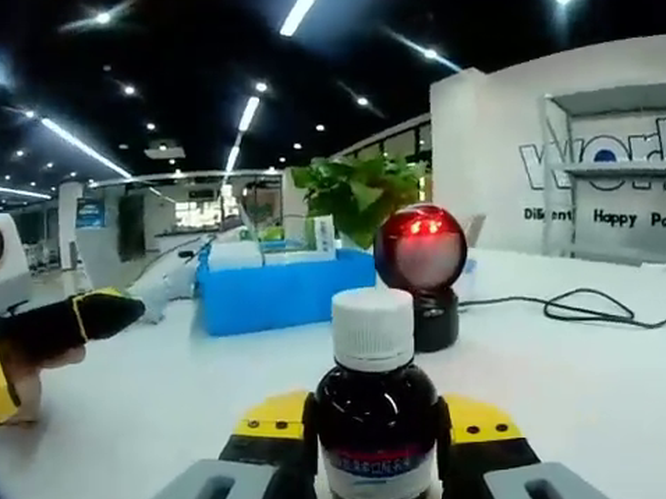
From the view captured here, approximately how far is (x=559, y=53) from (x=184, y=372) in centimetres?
311.5

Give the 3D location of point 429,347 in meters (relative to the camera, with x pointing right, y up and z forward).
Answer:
(0.087, -0.092, 0.252)

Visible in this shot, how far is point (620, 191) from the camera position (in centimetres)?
140.2

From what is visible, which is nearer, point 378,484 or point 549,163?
point 378,484

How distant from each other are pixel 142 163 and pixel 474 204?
6.89m

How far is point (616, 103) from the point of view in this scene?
3.835 ft

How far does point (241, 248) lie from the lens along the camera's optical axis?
0.38m

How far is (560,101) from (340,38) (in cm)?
218.6

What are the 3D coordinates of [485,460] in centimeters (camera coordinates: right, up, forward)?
(3.6, -5.4, 5.3)

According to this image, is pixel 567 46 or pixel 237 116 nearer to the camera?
pixel 567 46

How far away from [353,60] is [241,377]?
3563 millimetres

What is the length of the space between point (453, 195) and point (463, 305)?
9.709ft

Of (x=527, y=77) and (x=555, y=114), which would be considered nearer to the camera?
(x=555, y=114)

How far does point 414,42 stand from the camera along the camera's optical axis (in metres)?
2.43

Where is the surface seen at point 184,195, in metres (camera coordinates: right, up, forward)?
(-3.321, 1.167, 5.887)

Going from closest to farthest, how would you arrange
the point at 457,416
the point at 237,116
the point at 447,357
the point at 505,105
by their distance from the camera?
the point at 457,416
the point at 447,357
the point at 505,105
the point at 237,116

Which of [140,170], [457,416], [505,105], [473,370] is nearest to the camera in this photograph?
[457,416]

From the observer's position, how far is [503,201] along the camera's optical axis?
244.8 cm

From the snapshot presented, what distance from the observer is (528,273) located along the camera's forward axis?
538 millimetres

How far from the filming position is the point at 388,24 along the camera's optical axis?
2.19 meters

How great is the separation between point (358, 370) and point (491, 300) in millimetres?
339

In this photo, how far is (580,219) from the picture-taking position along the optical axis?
1.77 metres

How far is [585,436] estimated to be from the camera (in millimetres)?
97
